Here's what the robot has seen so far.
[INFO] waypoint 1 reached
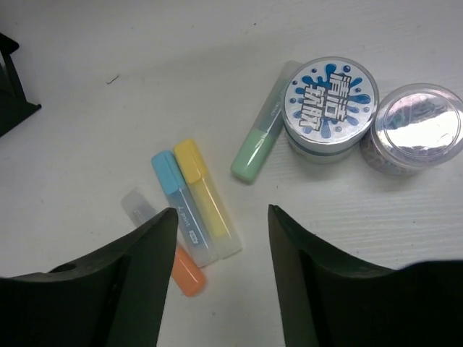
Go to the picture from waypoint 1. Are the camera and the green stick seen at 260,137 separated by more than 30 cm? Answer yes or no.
no
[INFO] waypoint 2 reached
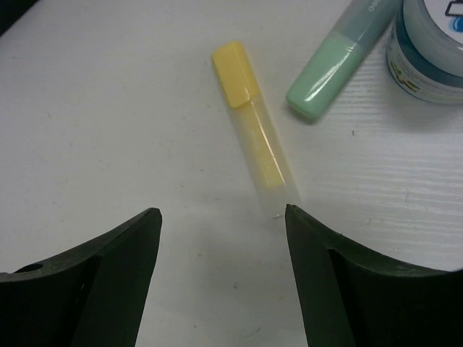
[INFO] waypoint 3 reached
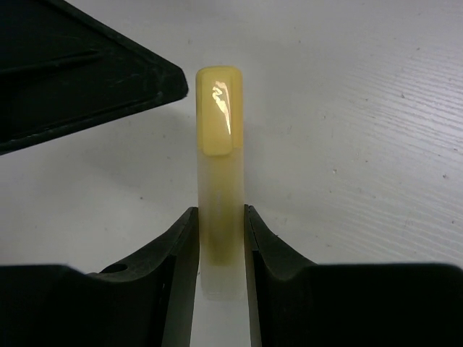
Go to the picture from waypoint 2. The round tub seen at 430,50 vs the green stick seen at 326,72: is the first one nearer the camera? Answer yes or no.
yes
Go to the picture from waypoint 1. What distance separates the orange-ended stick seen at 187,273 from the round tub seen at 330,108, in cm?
approx. 18.3 cm
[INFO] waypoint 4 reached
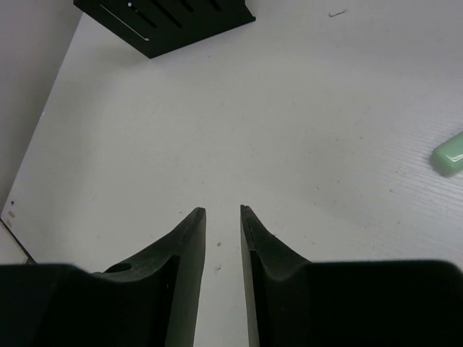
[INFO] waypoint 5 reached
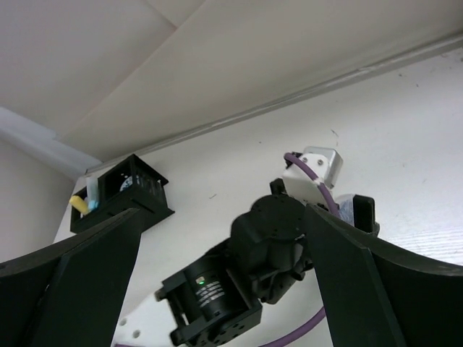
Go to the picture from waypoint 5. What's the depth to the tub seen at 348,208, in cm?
approx. 33.0 cm
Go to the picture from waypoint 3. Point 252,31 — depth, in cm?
approx. 22.1 cm
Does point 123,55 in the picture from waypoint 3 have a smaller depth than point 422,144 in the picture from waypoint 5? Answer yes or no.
yes
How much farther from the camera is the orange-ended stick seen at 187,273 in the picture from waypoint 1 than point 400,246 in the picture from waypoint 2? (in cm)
9.5 cm
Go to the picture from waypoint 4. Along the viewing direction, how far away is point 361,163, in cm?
approx. 26.5 cm
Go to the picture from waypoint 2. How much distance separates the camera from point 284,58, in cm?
approx. 18.2 cm
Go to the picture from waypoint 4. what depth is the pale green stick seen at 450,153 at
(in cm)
approx. 21.8 cm
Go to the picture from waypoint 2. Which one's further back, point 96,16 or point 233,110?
point 96,16
